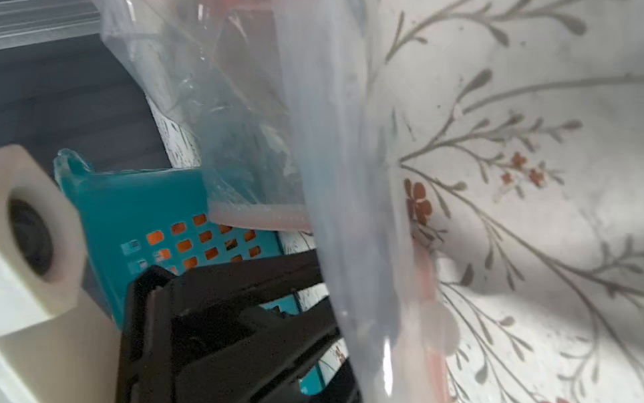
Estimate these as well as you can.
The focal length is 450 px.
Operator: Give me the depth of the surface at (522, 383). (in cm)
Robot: Close to 12.7 centimetres.
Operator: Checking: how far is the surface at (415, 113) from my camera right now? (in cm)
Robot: The depth is 13.6 centimetres.
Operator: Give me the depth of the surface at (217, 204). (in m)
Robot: Depth: 0.278 metres.
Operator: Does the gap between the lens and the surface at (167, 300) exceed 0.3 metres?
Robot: nope
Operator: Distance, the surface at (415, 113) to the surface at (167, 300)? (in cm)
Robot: approx 10.6 centimetres
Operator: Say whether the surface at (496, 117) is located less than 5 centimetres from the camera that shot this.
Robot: nope
